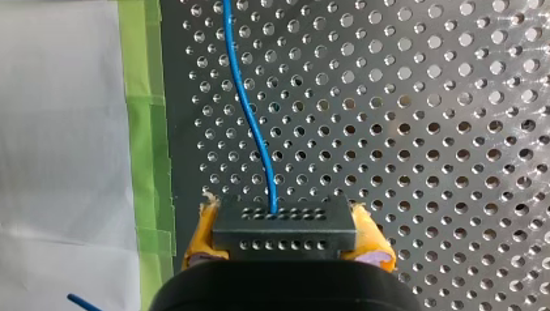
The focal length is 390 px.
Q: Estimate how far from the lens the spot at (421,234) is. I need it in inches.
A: 12.0 in
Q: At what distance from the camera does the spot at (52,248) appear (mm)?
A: 445 mm
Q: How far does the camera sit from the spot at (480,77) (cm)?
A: 27.2 cm
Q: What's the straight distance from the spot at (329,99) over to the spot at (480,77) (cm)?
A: 10.4 cm
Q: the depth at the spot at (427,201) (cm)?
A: 29.9 cm
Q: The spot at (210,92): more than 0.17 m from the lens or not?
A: Yes
